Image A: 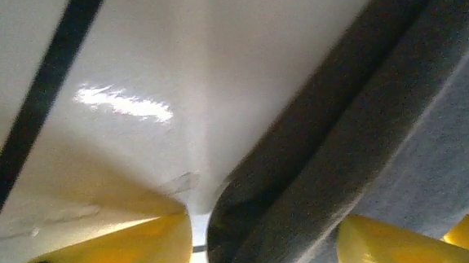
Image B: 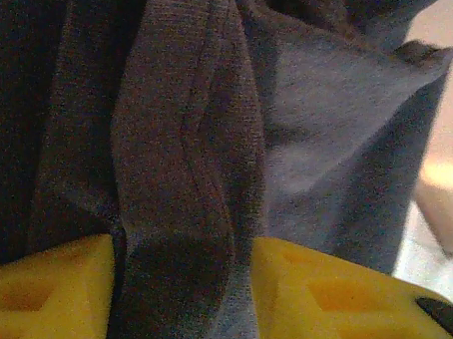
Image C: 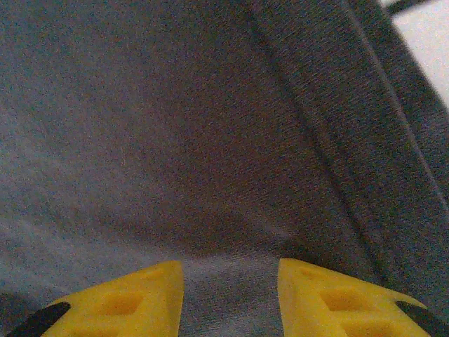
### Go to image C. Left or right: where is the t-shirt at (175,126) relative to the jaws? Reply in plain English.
I'm going with left.

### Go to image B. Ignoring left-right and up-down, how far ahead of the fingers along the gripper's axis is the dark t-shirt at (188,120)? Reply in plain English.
That'd be 1.0 cm.

